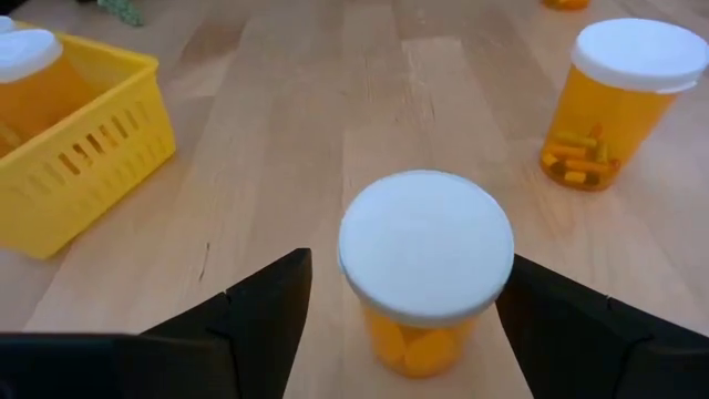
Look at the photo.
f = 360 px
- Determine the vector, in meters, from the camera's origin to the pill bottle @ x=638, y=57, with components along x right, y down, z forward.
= (0.108, -0.056, 0.136)
